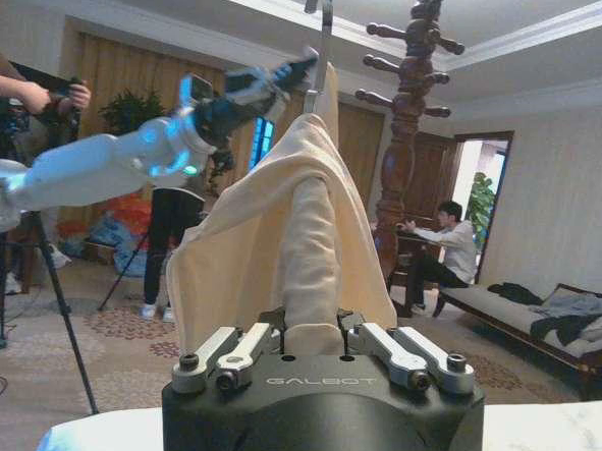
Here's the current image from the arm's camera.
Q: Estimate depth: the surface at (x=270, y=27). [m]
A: approx. 3.78 meters
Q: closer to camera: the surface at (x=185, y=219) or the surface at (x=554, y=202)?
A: the surface at (x=185, y=219)
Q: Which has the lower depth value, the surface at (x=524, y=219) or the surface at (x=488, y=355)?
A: the surface at (x=488, y=355)
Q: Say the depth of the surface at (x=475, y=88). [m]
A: approx. 4.48 meters
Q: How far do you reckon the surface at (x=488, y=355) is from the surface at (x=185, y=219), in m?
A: approx. 2.64 meters
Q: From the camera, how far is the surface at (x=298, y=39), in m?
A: approx. 3.94 meters
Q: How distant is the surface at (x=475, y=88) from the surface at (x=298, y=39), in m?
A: approx. 2.05 meters
